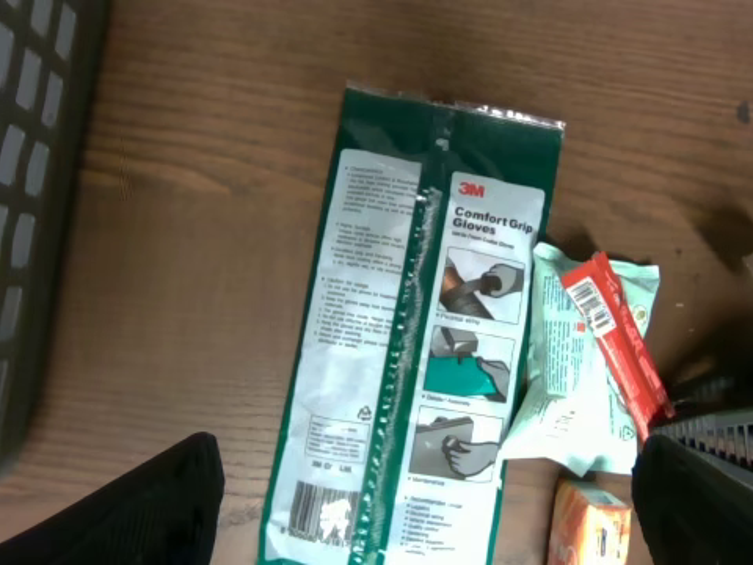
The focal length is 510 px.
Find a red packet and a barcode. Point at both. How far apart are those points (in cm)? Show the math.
Red packet: at (593, 284), depth ~ 28.3 cm
Barcode: at (323, 507), depth ~ 27.9 cm
Offset across the image ~ 19.3 cm
Depth offset = 28.3 - 27.9 = 0.4 cm
Distance = sqrt(offset across the image**2 + depth offset**2) = sqrt(19.3**2 + 0.4**2) = 19.3 cm
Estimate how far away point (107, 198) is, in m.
0.296
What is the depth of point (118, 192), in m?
0.296
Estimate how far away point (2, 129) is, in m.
0.208
